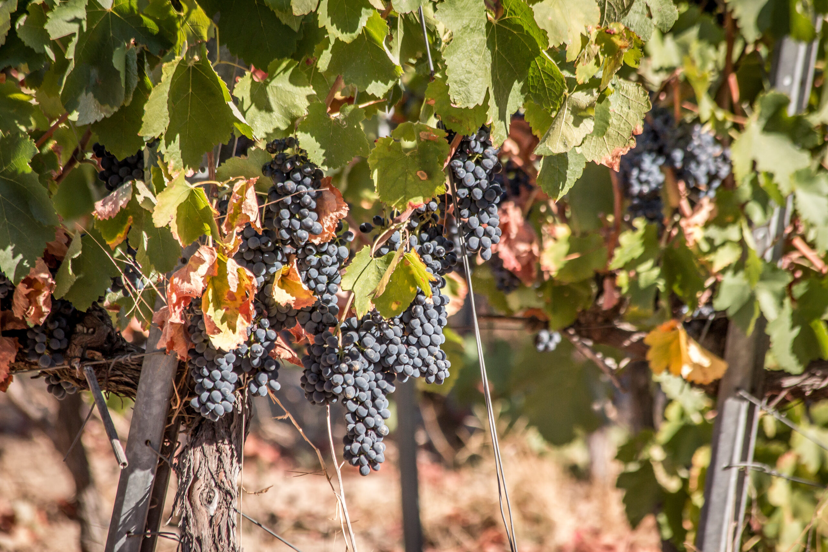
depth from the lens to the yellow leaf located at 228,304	863 mm.
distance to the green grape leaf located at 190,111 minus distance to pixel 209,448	-134 mm.
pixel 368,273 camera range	886 mm.
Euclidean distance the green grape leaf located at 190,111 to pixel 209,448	434 mm.
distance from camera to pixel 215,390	919 mm.
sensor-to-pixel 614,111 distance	895 mm.
